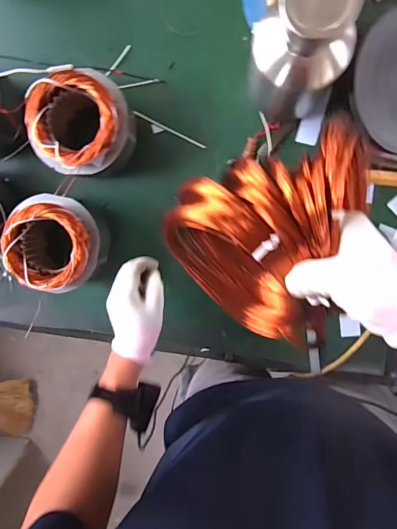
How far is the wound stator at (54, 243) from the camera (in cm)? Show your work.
Opposite edges: (0, 243), (108, 243)
Real size ≈ 17.9 cm
Size in pixels = 108 − 0 = 108 px
Focal length ≈ 380 px
Distance = focal length × real size / size in pixels = 380 × 17.9 / 108 = 63.0 cm
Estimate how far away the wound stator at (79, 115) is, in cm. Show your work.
Opposite edges: (24, 121), (134, 121)
Real size ≈ 17.4 cm
Size in pixels = 134 − 24 = 110 px
Distance = focal length × real size / size in pixels = 380 × 17.4 / 110 = 60.1 cm
